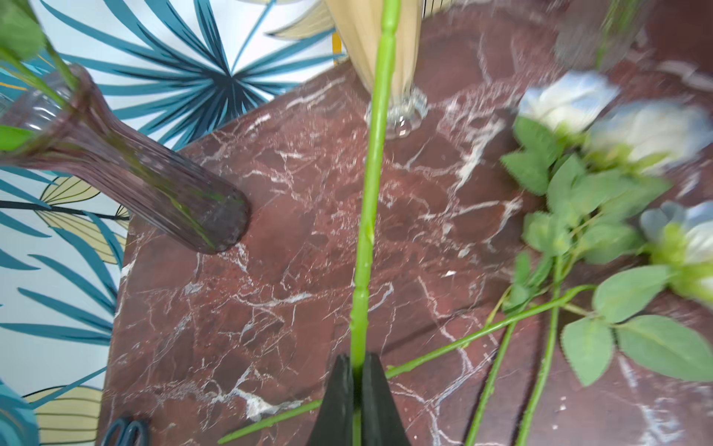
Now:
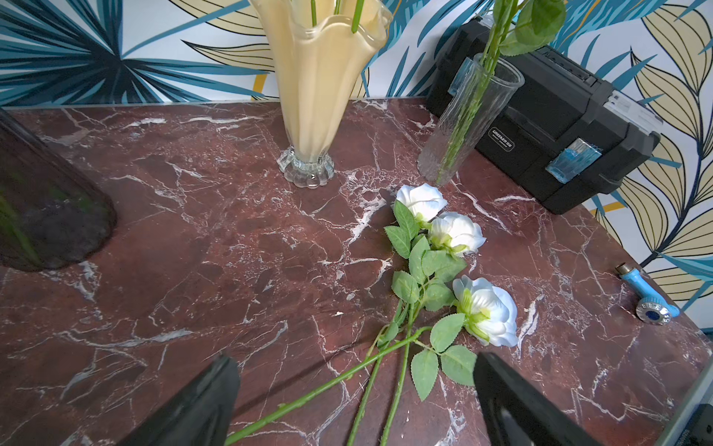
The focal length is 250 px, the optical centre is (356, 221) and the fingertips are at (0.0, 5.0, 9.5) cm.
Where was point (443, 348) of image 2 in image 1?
[623, 318]
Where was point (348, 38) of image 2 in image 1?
out of view
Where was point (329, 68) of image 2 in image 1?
out of view
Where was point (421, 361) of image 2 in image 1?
[580, 333]
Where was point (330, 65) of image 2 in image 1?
out of view
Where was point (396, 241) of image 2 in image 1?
[522, 172]
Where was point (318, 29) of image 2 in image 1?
out of view
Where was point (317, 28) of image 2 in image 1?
out of view
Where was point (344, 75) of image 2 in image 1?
out of view
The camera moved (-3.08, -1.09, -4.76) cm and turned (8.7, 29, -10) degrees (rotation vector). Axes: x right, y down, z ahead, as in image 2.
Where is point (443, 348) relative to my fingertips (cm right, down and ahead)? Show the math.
Same point in image 1: (623, 318)
Lens distortion: small
With the camera's turn undone = (623, 318) rotated by (-8.7, -29, 10) degrees = (429, 356)
Shift in x = 429 − 443 = -14 px
Pixels from centre = 429 − 356 = 73 px
Depth = (focal length × move right − pixels from centre × move ahead) / shift = (250 × (-3.08) − 73 × (-4.76)) / (-14) = (-770 − (-347.48)) / (-14) = -422.52 / (-14) = 30.2 cm
Right of the camera ≈ 10.6 cm
Down from the camera ≈ 14.4 cm
From the fingertips = (right, down, depth) − fingertips = (10.6, 14.4, 30.2) − (0.0, 5.0, 9.5) = (10.6, 9.4, 20.7) cm
Would closing now pinch that exact spot? no
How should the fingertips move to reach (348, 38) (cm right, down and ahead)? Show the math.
Same point in image 1: out of view, so can't triangulate
Depth ≈ 23.4 cm
Right of the camera ≈ -0.7 cm
Down from the camera ≈ -16.1 cm
From the fingertips = (right, down, depth) − fingertips = (-0.7, -16.1, 23.4) − (0.0, 5.0, 9.5) = (-0.7, -21.1, 13.9) cm
Would closing now pinch that exact spot? no
